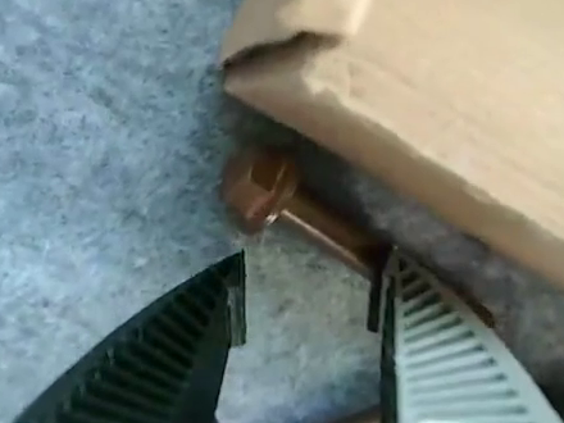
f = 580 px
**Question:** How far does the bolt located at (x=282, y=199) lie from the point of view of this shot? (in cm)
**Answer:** approximately 11.6 cm

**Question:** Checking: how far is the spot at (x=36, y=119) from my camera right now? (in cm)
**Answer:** approximately 11.1 cm

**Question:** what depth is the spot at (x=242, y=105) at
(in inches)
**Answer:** approximately 4.7 in

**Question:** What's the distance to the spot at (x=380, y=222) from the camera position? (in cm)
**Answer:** approximately 13.1 cm

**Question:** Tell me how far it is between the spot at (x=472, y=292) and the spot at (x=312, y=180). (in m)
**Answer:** approximately 0.049 m

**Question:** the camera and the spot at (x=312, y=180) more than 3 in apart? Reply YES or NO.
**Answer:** YES

